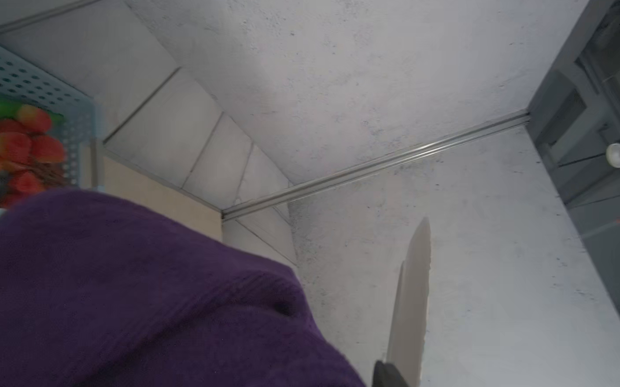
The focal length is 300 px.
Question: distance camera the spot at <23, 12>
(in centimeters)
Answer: about 36.7 cm

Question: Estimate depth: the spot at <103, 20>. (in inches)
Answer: about 15.7 in

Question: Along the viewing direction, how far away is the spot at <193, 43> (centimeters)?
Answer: about 45.9 cm

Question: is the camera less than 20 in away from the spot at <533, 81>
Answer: no

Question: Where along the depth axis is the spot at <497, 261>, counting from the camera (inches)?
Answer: about 28.2 in

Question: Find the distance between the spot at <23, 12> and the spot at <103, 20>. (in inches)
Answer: about 3.2 in

